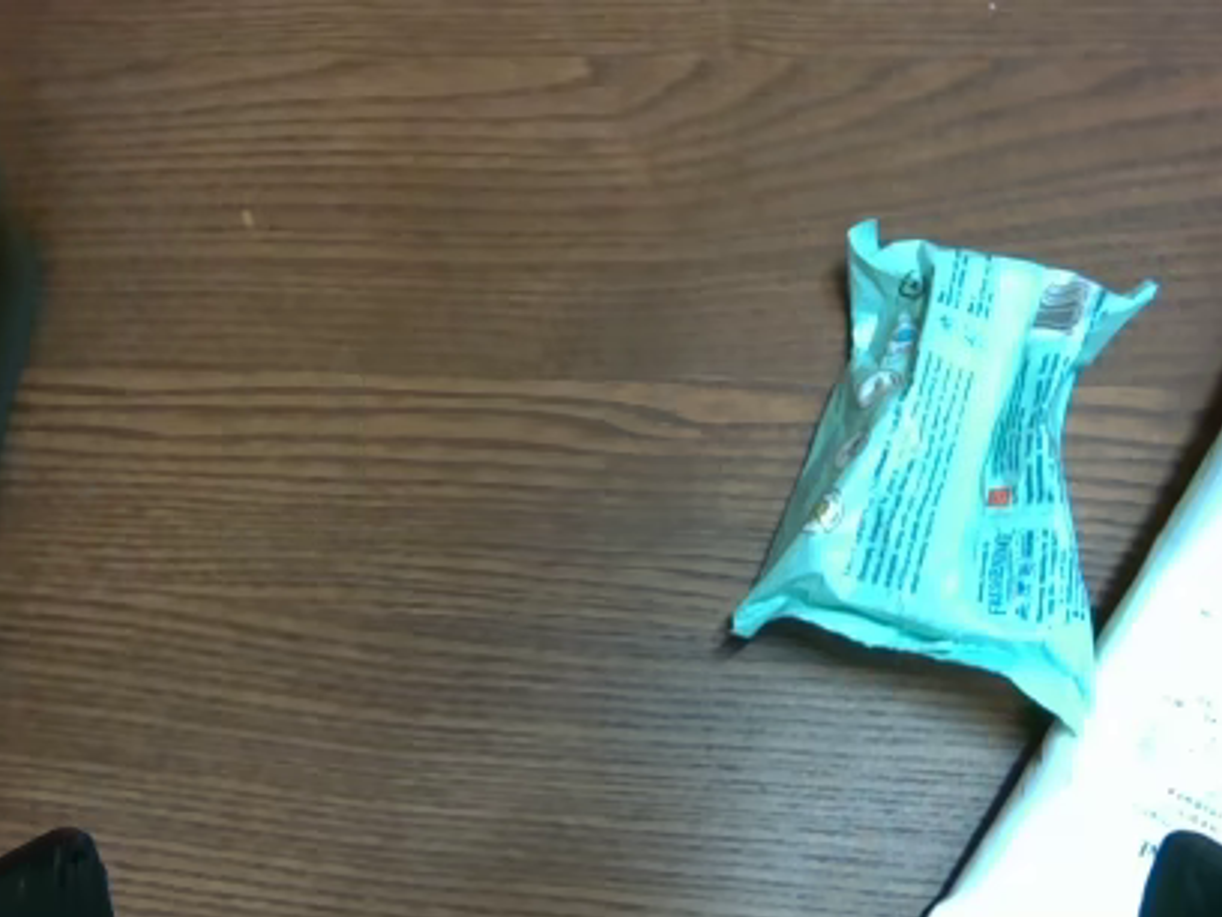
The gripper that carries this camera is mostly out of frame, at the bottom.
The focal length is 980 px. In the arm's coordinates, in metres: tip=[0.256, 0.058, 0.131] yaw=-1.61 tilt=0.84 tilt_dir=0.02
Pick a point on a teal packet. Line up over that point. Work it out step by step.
Teal packet: pixel (920, 564)
Spot straight below the gripper: (642, 914)
Gap right in the image ~ 0.063 m
Gap up in the image ~ 0.074 m
Image right, in the arm's axes = (cos(yaw), sin(yaw)) = (cos(-1.61), sin(-1.61)) = (-0.039, -0.999)
Image up, in the arm's axes = (-sin(yaw), cos(yaw)) = (0.999, -0.039)
Move = gap right * image right + gap up * image up = 0.063 * (-0.039, -0.999) + 0.074 * (0.999, -0.039) = (0.071, -0.066) m
Goal = tip + move = (0.256, 0.058) + (0.071, -0.066) = (0.327, -0.008) m
Distance to move = sqrt(0.071**2 + (-0.066)**2) = 0.097 m
Lined up already (within 0.02 m)? 0.097 >= 0.02, so no
